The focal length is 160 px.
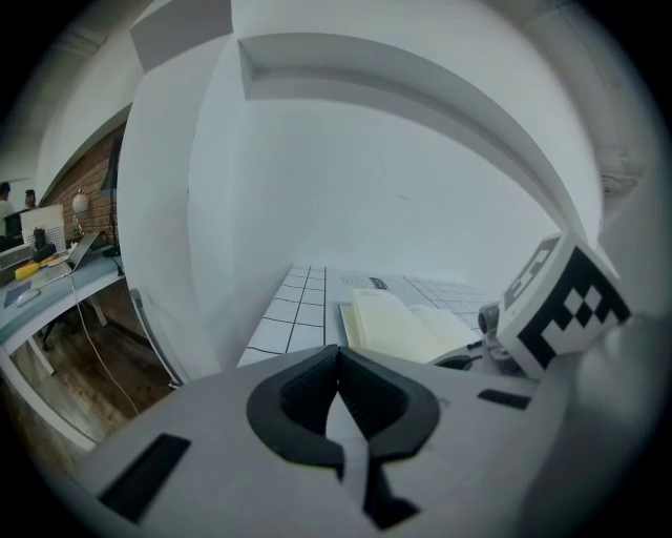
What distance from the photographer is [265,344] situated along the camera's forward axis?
19.8cm

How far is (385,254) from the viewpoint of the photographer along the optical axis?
0.558m

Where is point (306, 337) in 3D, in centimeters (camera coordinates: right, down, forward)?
(-4.6, 10.5, 22.7)

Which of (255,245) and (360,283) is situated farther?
(255,245)

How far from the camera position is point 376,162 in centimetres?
45.4

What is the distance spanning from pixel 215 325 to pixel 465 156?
1121mm

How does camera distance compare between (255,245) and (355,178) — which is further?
(255,245)

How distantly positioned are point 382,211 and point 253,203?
1.415 ft

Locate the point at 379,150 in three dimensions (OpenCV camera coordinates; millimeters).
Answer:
(142, -387, 441)

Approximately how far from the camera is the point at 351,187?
47.6 cm

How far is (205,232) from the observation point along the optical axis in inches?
13.98

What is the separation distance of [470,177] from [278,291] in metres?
0.812

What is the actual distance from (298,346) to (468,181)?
799mm

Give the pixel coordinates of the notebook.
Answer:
(404, 326)

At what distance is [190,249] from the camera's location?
312 mm

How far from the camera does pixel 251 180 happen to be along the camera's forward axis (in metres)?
0.441

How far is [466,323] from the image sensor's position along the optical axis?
0.312m
